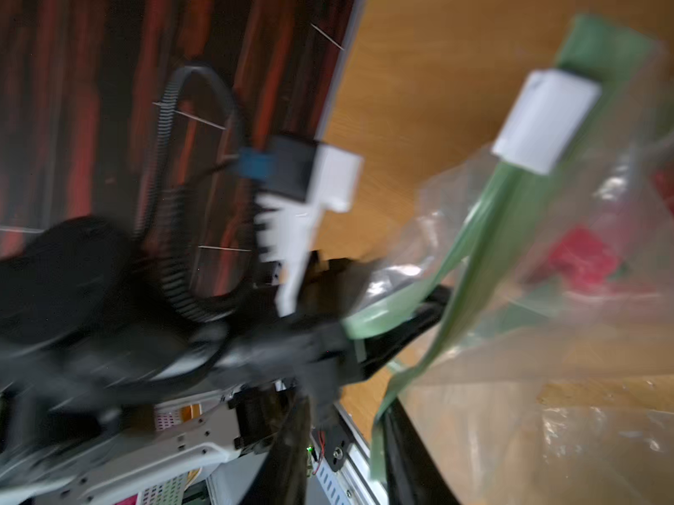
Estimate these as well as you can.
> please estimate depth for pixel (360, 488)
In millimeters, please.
That's 410 mm.
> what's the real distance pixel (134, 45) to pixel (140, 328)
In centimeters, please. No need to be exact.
Somewhere around 47 cm.
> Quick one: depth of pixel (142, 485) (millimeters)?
Estimated at 323 mm.
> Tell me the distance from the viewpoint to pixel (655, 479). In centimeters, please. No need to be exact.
21 cm or so.
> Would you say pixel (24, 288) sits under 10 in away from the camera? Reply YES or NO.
YES
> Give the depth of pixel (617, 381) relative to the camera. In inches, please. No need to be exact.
I'd estimate 9 in.
